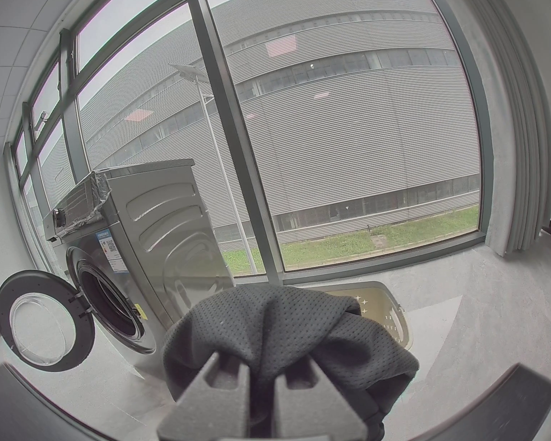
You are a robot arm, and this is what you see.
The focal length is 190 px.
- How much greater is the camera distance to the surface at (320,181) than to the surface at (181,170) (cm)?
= 39.2
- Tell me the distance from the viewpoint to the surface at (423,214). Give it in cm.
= 95.3
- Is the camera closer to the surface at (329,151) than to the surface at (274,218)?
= yes
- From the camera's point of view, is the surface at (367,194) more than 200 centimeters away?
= no
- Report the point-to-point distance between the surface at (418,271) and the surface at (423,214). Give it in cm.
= 33.6
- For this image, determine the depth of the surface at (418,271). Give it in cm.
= 91.6
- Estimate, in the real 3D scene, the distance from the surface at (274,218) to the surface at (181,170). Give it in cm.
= 60.7
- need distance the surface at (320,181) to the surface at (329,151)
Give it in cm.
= 15.9
